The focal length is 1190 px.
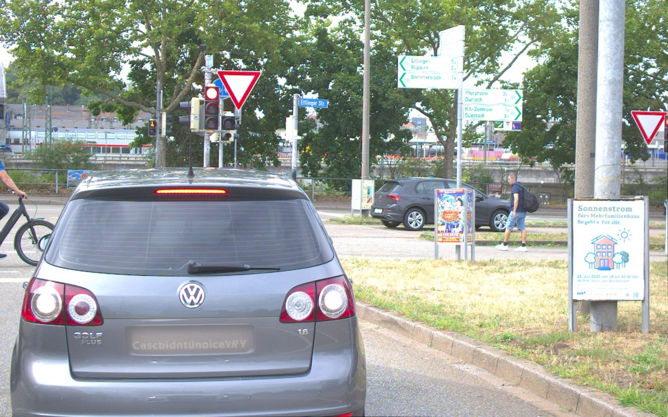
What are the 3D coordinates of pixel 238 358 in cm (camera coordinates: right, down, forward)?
(-42, 69, 536)

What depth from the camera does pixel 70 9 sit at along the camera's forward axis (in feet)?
140

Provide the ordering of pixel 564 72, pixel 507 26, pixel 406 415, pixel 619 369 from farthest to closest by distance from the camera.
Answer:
pixel 564 72 > pixel 507 26 > pixel 619 369 > pixel 406 415

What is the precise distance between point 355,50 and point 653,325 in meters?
37.2

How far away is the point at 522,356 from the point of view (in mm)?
9167

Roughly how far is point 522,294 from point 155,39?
107ft

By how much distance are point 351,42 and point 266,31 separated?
22.1ft

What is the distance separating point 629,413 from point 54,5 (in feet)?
126

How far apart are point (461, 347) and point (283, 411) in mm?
4799

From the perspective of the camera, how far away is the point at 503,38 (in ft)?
151

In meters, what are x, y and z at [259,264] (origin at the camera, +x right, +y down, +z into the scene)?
(-0.41, 0.34, 6.72)

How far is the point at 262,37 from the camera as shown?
142 ft

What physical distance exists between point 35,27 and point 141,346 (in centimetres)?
3938

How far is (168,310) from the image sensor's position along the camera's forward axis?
5373 mm

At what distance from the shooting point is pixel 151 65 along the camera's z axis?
1808 inches

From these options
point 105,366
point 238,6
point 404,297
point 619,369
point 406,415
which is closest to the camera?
point 105,366

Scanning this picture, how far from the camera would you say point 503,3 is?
146ft

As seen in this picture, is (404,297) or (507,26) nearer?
(404,297)

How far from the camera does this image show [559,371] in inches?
335

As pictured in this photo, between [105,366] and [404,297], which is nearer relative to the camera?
[105,366]

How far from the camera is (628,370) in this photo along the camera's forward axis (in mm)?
8384

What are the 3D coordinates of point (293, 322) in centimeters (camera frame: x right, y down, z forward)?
(-18, 53, 543)

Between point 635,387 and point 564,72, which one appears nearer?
point 635,387
